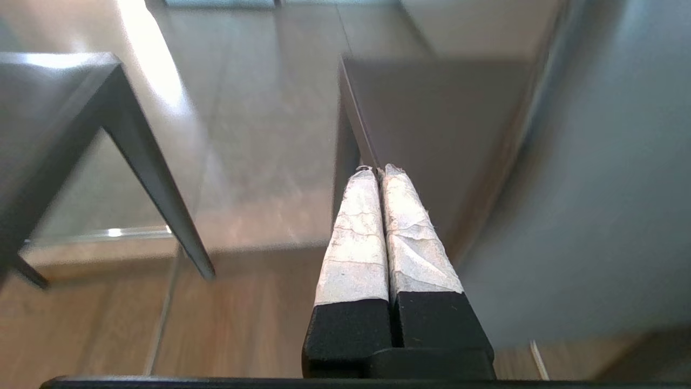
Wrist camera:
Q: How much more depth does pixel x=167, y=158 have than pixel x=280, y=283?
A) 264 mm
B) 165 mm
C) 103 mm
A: A) 264 mm
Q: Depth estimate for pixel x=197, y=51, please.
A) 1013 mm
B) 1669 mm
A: B) 1669 mm
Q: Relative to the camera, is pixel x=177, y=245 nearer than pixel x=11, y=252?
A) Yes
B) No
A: B) No
